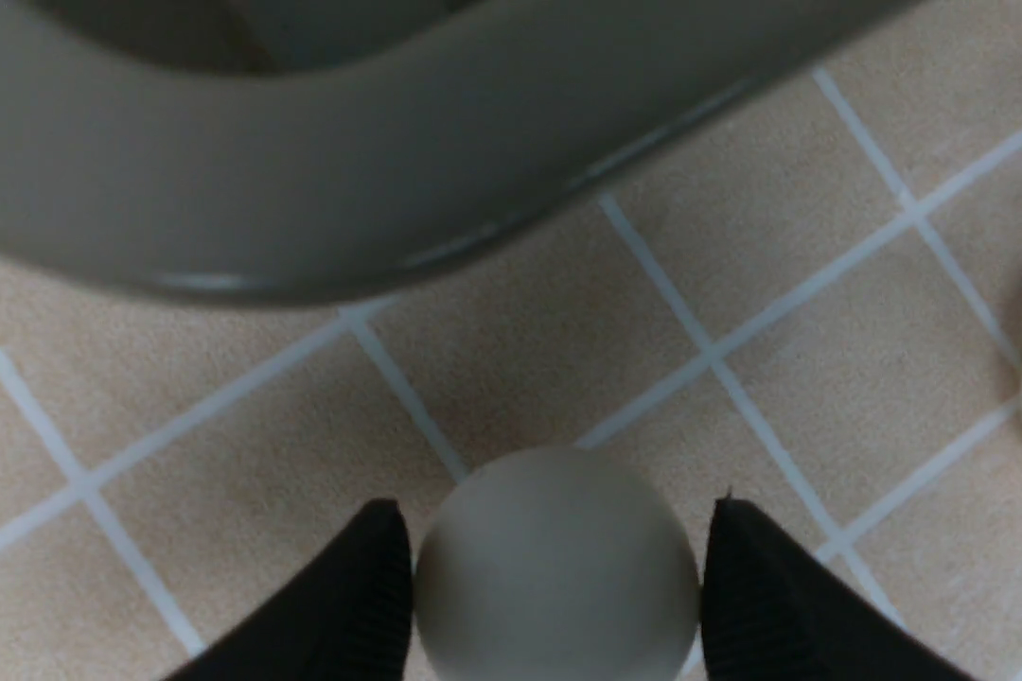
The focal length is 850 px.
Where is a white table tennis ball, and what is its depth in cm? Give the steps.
Location: (556, 570)
Edge pixels: (417, 564), (695, 564)
Span in pixels = 695 - 417 = 278 px
Real span ≈ 3.7 cm
Distance from the camera = focal length · real span / span in pixels = 850 · 3.7 / 278 = 11.3 cm
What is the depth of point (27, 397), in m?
0.13
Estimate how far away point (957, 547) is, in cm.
15.4
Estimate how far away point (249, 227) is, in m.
0.05
